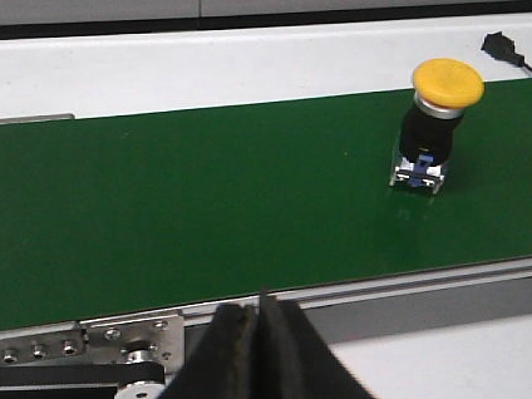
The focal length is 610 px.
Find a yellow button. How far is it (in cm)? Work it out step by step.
Position in the image: (449, 84)
Endpoints: (414, 79), (483, 87)
Span in pixels = sqrt((483 - 414)**2 + (87 - 79)**2) = 69 px
True span ~ 3.6 cm
Depth = focal length * true span / span in pixels = 610 * 3.6 / 69 = 31.8 cm
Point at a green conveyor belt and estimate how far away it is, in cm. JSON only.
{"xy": [84, 217], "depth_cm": 35.2}
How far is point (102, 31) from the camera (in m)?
0.58
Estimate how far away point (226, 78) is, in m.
0.54
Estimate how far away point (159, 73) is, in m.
0.54
